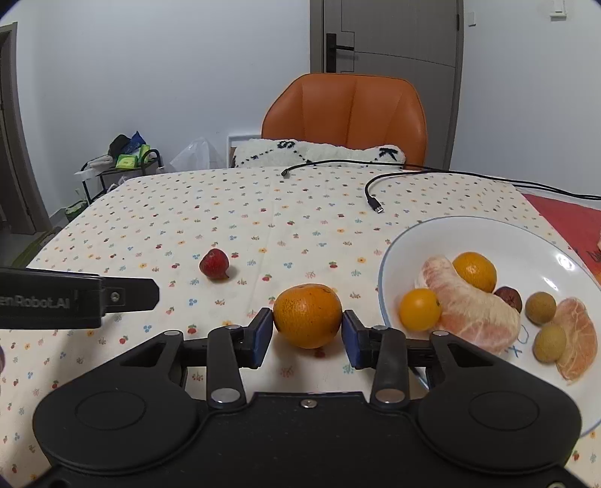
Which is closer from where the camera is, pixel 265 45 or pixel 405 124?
pixel 405 124

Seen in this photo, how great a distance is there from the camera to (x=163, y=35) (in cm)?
116.3

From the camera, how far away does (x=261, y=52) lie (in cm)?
127.5

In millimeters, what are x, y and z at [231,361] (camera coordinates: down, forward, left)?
(32, 72, 22)

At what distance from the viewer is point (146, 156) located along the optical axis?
4.876 feet

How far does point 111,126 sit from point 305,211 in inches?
78.19

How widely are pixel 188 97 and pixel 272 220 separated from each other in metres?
1.58

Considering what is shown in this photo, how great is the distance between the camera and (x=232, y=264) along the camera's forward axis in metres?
0.24

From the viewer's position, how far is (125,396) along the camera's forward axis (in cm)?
4.7

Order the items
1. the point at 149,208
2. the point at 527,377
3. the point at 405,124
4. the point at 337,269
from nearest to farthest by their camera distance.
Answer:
the point at 527,377 → the point at 337,269 → the point at 149,208 → the point at 405,124

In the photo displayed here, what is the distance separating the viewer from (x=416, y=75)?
1.29 metres

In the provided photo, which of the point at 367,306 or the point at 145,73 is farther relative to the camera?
the point at 145,73

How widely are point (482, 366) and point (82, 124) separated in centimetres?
243.7

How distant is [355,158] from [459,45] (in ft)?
4.23

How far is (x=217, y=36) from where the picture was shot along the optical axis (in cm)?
120.4

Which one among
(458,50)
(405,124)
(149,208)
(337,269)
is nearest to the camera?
(337,269)

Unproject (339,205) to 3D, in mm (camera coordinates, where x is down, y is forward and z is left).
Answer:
(-49, 325, -36)

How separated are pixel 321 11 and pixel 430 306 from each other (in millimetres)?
1622

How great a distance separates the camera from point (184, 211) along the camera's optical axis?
32.1 cm

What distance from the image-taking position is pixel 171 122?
150.1 centimetres

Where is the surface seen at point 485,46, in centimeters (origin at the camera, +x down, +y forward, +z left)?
(-101.8, 92.8, -89.2)

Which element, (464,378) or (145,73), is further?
(145,73)

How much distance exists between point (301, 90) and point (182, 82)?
1.10 meters
